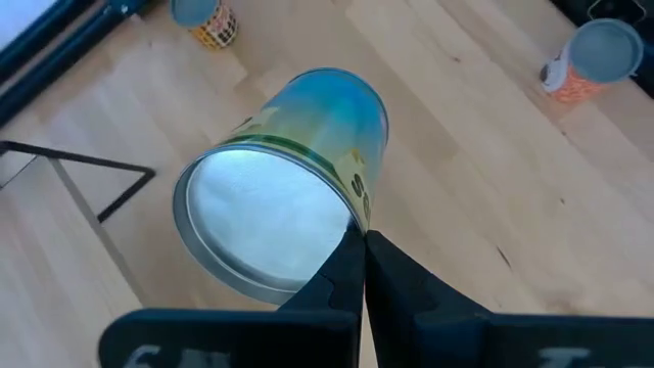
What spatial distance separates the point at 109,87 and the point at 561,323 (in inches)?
22.42

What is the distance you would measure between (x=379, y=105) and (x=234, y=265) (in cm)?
10.4

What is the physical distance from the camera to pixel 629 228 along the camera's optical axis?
0.348 meters

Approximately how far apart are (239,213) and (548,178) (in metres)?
0.369

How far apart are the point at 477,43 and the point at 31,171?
48.3 centimetres

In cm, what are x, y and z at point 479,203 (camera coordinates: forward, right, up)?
(37.4, 17.0, -1.9)

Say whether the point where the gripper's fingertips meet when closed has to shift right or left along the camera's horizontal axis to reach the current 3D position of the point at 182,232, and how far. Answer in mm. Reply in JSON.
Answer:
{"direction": "left", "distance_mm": 65}

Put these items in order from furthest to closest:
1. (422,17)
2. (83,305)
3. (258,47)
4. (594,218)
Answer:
1. (258,47)
2. (422,17)
3. (594,218)
4. (83,305)

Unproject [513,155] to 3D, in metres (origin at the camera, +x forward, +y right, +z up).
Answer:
(0.373, 0.208, 0.036)

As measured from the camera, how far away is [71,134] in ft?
1.542

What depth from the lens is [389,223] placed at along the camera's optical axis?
388 millimetres

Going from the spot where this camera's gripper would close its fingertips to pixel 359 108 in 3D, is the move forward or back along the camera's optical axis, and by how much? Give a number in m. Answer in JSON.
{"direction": "forward", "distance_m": 0.039}

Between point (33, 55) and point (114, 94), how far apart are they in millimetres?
147

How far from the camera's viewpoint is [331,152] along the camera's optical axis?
0.111m

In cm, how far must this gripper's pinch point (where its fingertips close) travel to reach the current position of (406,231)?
28.8

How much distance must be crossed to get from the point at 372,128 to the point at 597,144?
1.143 feet

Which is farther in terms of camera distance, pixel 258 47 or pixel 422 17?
pixel 258 47

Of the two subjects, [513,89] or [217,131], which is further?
[217,131]

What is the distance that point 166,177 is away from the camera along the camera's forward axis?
0.440 m

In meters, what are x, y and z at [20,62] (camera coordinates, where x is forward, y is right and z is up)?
(0.482, -0.454, 0.183)

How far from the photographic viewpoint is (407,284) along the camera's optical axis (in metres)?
0.069

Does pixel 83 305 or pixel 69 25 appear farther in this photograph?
pixel 69 25

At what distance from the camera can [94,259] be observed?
28.1cm

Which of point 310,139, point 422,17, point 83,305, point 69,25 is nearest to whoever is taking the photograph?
point 310,139

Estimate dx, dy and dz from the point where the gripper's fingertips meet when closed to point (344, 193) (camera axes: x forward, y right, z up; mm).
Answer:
(-8, -5, 17)

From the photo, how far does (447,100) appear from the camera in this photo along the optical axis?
0.389m

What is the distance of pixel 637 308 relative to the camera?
0.341m
